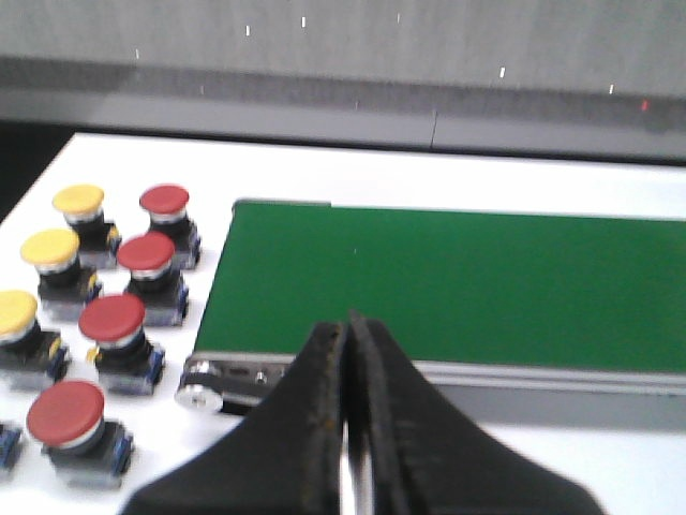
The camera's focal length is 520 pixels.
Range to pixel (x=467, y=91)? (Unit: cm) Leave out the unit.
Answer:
55.0
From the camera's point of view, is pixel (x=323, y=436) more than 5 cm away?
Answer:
Yes
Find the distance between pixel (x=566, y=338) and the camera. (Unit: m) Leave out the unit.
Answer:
0.332
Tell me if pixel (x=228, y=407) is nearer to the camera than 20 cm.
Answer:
No
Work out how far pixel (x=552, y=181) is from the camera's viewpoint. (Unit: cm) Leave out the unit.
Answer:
57.5
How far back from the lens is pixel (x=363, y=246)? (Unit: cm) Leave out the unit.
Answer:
38.7
